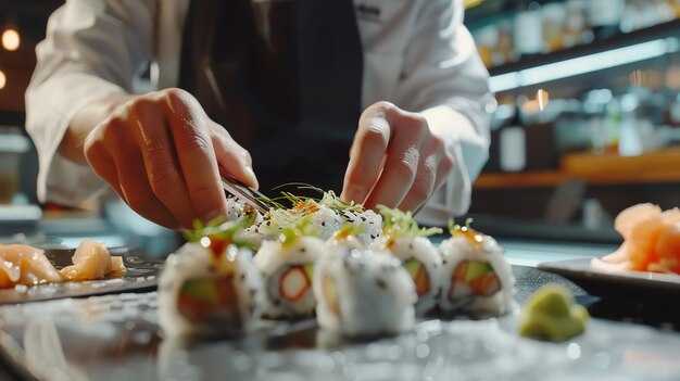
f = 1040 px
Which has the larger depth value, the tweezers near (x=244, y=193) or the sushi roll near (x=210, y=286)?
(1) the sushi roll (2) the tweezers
2
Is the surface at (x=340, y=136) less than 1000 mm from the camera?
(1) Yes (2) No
1
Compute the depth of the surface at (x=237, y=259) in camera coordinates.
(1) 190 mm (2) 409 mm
2
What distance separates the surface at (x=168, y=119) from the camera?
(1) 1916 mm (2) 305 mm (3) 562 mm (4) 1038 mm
3
